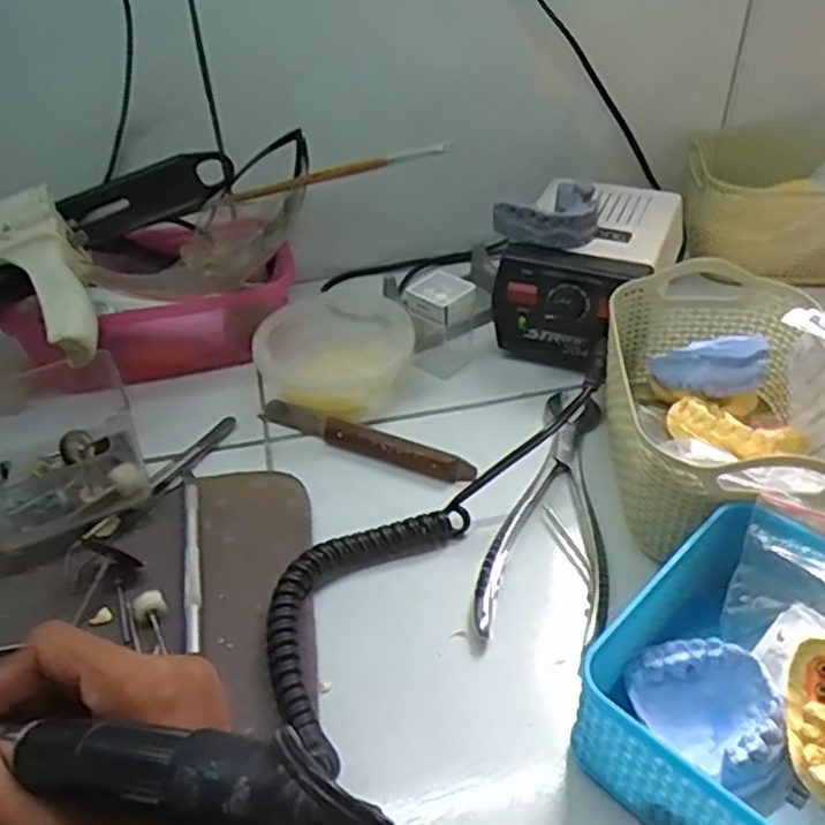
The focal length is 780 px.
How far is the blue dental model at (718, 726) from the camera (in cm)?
31.5
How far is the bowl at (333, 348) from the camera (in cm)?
54.6
